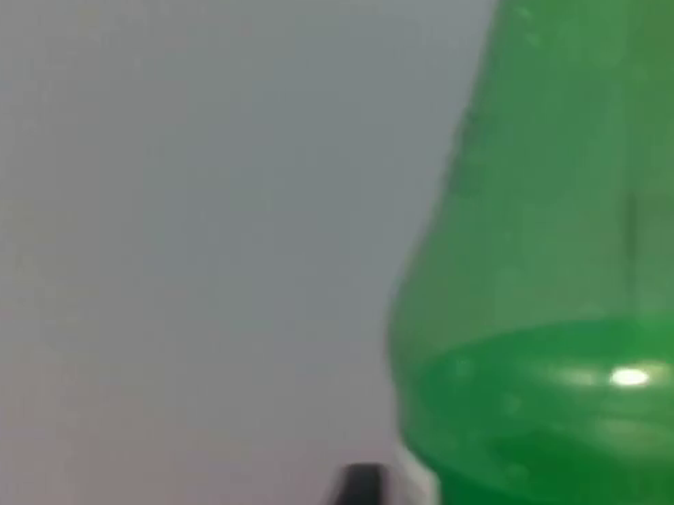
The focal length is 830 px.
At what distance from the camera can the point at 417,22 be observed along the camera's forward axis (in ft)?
0.973

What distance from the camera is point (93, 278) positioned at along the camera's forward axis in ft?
0.721

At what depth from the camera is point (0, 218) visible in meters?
0.203

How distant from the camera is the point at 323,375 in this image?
0.909 feet

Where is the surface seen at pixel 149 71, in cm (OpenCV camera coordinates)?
(-5.0, -4.8, 22.8)

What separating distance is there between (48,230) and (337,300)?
0.332ft

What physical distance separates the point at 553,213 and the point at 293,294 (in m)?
0.094

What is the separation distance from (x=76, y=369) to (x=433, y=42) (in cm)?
16.9

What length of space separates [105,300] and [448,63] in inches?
6.10

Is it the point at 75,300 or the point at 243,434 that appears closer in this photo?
the point at 75,300

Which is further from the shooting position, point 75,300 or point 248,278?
point 248,278

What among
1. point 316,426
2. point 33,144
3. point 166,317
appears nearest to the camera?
point 33,144

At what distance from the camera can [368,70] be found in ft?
0.930

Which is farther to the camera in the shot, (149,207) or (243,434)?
(243,434)

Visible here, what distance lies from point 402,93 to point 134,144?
10.6 centimetres

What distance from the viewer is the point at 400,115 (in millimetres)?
295

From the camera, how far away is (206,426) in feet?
0.810

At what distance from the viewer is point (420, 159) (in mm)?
301

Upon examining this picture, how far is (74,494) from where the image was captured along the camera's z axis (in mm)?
220

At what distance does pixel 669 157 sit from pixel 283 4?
122mm

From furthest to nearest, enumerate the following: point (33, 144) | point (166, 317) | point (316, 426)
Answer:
point (316, 426), point (166, 317), point (33, 144)

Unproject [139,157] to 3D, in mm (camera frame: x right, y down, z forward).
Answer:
(-53, -25, 227)

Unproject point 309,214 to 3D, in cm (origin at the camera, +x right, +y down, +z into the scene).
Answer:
(-0.9, -1.2, 27.0)
